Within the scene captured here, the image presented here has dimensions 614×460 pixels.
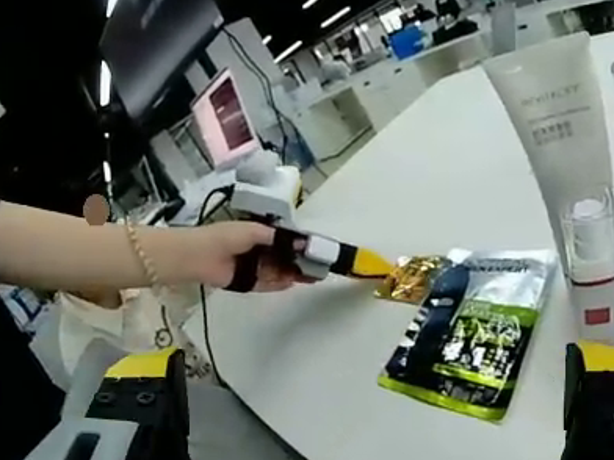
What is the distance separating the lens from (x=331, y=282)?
1.417ft

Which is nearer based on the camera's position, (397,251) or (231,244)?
(231,244)

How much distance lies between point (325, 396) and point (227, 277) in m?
0.155

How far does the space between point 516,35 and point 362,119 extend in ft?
8.446

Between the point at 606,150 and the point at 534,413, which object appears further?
the point at 534,413

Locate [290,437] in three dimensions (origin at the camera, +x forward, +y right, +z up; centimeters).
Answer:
(26.0, -2.4, -18.8)

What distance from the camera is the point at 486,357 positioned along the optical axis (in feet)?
0.674

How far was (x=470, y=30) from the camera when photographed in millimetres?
2005

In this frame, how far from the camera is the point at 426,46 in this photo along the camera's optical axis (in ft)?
7.803

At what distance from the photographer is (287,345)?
37.9 cm

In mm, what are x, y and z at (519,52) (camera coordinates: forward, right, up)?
(122, 102, 89)

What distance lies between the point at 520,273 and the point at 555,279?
0.033 meters

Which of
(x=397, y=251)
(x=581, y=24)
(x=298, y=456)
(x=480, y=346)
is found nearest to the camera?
(x=480, y=346)

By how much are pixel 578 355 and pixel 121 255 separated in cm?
35.3

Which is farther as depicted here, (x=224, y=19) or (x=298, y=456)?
(x=224, y=19)

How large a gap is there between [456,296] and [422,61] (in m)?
2.694

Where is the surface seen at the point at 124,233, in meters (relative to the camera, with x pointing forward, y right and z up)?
(0.304, -0.189, -0.007)

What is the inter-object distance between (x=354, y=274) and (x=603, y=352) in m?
0.285

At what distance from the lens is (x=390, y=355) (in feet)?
0.896

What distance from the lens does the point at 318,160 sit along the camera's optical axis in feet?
13.661

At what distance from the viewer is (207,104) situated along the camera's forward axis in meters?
0.879

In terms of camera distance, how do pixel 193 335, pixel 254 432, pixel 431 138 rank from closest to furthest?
pixel 254 432 → pixel 193 335 → pixel 431 138

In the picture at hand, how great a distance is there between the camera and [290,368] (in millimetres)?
340
